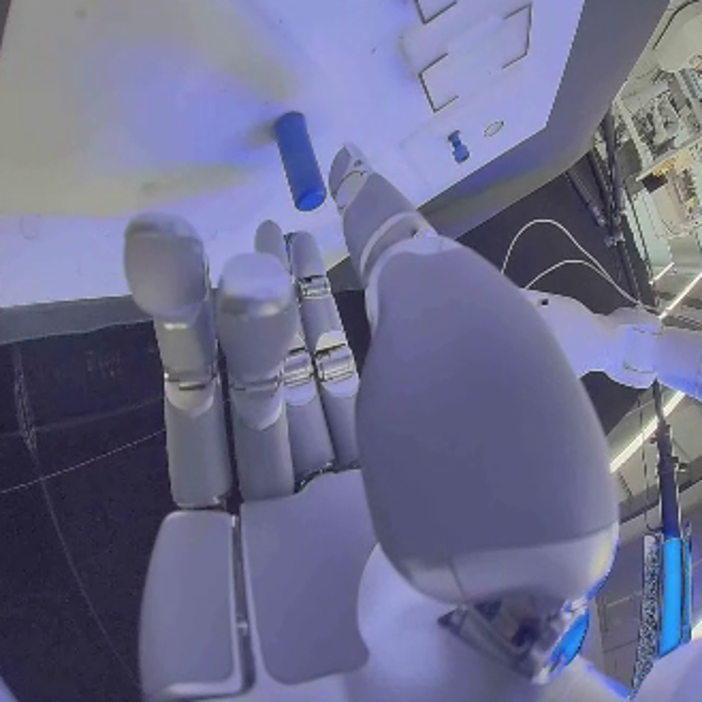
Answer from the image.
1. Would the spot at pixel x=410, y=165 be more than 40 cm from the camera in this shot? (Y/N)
N
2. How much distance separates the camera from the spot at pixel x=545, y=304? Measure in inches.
Roughly 13.2 in.
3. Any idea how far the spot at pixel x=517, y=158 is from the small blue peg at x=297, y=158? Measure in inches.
About 14.3 in.
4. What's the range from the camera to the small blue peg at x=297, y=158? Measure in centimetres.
12.2 cm, roughly.
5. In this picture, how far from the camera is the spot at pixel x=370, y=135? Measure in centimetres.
Close to 17.3 cm.
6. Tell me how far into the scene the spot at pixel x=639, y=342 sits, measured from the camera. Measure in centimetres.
33.3 cm from the camera.
